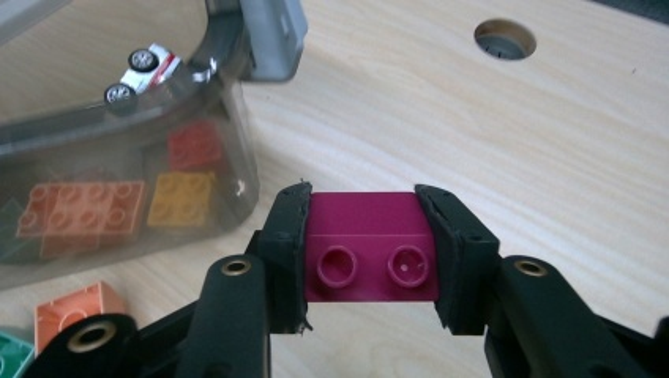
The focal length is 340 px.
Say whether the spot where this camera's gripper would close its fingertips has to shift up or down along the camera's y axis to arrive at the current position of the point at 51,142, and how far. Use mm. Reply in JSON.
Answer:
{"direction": "up", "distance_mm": 18}

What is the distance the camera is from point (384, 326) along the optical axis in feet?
0.601

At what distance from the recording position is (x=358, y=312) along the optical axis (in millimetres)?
187

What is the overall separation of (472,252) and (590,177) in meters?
0.205

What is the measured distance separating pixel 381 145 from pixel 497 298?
17.3 centimetres

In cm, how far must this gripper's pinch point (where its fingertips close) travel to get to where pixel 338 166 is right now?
11.8

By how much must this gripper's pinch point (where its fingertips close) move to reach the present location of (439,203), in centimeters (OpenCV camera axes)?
(1.9, -0.3, -2.3)

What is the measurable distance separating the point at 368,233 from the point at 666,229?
228 mm

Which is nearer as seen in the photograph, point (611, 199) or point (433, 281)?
point (433, 281)

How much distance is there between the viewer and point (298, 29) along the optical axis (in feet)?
0.413

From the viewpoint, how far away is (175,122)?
0.293 feet

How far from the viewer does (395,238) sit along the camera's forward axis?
0.082 metres

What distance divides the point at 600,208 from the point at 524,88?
0.100 meters

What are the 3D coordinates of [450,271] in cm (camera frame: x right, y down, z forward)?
(2.6, 1.8, 7.5)

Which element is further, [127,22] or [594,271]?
[127,22]

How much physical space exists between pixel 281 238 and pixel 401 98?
205 millimetres

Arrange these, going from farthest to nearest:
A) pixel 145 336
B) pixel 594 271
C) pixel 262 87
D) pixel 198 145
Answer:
pixel 262 87
pixel 594 271
pixel 198 145
pixel 145 336

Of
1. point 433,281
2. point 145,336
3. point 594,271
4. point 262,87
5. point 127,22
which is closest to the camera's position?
point 145,336

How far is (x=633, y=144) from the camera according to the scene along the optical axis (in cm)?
23.2

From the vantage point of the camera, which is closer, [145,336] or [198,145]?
[145,336]

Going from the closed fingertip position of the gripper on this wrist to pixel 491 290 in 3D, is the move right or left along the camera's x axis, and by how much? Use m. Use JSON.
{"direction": "right", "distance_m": 0.025}

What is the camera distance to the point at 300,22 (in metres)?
0.128

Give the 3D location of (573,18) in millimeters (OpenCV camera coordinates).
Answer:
(204, -146, 290)

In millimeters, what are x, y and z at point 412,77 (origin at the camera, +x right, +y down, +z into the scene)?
(60, -85, 261)

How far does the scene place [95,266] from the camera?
20.0 cm

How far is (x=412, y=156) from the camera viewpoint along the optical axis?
23.0 centimetres
